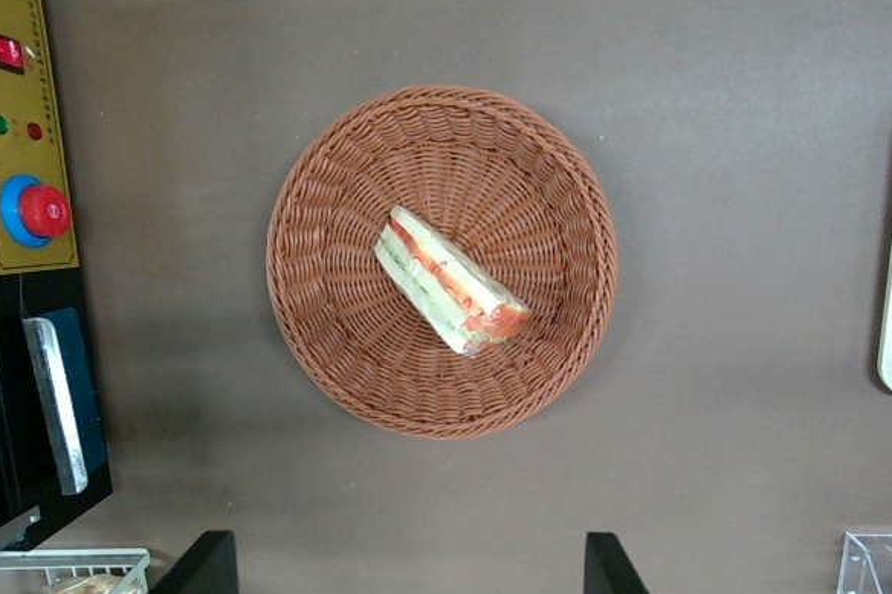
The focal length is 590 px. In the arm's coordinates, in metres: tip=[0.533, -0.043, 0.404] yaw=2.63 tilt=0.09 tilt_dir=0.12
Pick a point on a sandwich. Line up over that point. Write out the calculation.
Sandwich: at (448, 283)
Where the gripper would land: (469, 340)
Offset right in the image ≈ -0.017 m
Offset up in the image ≈ 0.038 m
Image right, in the arm's axes = (cos(yaw), sin(yaw)) = (cos(2.63), sin(2.63)) = (-0.872, 0.490)
Image up, in the arm's axes = (-sin(yaw), cos(yaw)) = (-0.490, -0.872)
Move = offset right · image right + offset up · image up = -0.017 · (-0.872, 0.490) + 0.038 · (-0.490, -0.872) = (-0.004, -0.041) m
Target = tip + move = (0.533, -0.043) + (-0.004, -0.041) = (0.529, -0.084) m
Length of the move = √((-0.004)² + (-0.041)²) = 0.041 m
Already lined up (within 0.02 m)? 0.041 ≥ 0.02, so no
